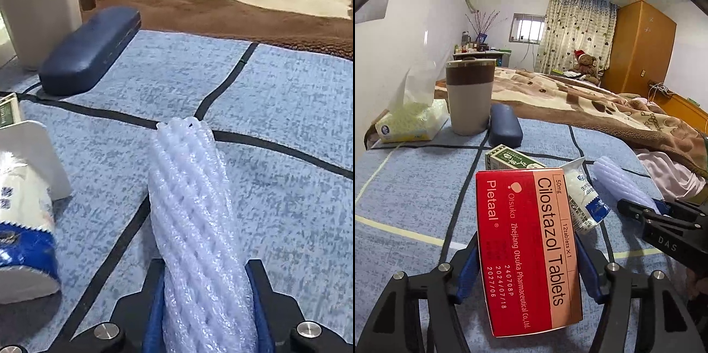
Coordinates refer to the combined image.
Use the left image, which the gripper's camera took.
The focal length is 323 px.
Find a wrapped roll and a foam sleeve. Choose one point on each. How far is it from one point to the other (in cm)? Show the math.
Wrapped roll: at (0, 231), depth ≈ 10.0 cm
Foam sleeve: at (199, 257), depth ≈ 10.6 cm
Offset across the image ≈ 7.3 cm
Depth offset = 10.6 − 10.0 = 0.6 cm
Straight-line distance = √(offset across the image² + depth offset²) = √(7.3² + 0.6²) = 7.3 cm
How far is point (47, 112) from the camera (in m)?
0.217
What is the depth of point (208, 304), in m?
0.096
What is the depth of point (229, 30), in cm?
40.1
